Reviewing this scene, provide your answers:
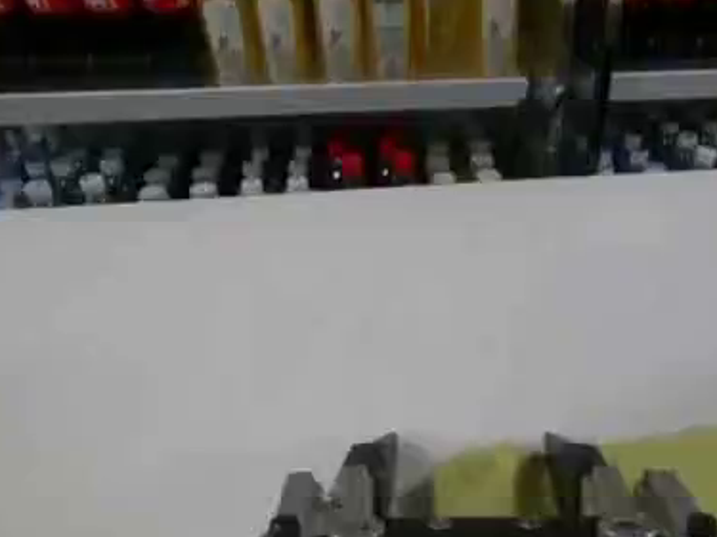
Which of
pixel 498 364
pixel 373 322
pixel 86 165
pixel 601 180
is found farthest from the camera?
pixel 86 165

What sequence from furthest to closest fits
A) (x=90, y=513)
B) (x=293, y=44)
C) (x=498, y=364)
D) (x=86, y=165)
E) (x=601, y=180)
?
(x=86, y=165) → (x=293, y=44) → (x=601, y=180) → (x=498, y=364) → (x=90, y=513)

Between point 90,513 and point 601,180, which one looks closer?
point 90,513

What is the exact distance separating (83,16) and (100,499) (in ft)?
2.627

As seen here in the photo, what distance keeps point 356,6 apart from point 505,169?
339 mm

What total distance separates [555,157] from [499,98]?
11.8cm

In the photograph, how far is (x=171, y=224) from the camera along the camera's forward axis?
15.47 inches

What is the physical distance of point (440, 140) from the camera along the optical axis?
1.081 m

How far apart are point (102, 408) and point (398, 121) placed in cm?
86.9

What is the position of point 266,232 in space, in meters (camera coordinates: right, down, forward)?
(-0.052, -0.021, 0.377)

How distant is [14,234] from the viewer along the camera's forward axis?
392 millimetres

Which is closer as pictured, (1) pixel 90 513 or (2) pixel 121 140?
(1) pixel 90 513

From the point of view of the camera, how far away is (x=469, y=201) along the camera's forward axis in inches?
15.66

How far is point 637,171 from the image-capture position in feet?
3.244

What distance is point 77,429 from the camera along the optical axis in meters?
0.249

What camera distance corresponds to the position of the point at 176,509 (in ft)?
0.698

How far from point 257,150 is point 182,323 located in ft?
2.693

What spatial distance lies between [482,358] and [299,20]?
0.715 m

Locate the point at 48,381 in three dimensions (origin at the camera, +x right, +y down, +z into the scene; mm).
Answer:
(-127, 47, 274)

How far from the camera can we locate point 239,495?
0.215 m

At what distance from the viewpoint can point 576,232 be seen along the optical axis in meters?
0.357

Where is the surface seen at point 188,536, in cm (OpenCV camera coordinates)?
(-5.4, 8.5, 20.3)
